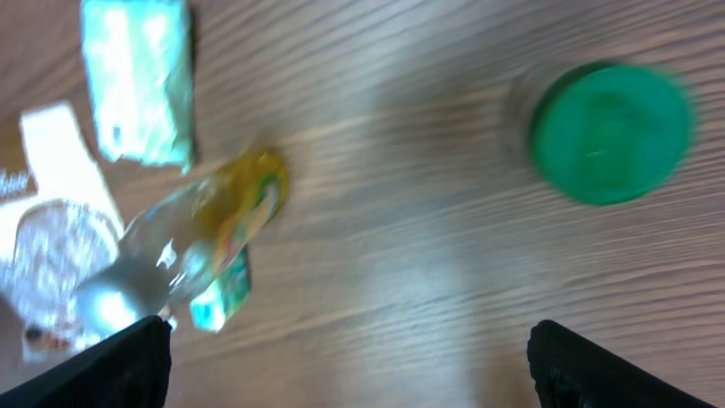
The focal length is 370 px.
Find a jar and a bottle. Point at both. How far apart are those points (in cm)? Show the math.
Jar: pixel (611, 132), depth ≈ 16.1 cm
Bottle: pixel (194, 243), depth ≈ 17.4 cm
Difference in the image plane ≈ 19.6 cm
Depth difference = 17.4 - 16.1 = 1.3 cm
Distance = √(difference in the image plane² + depth difference²) = √(19.6² + 1.3²) = 19.6 cm
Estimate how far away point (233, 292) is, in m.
0.312
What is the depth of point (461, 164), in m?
0.266
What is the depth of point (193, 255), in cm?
17.1
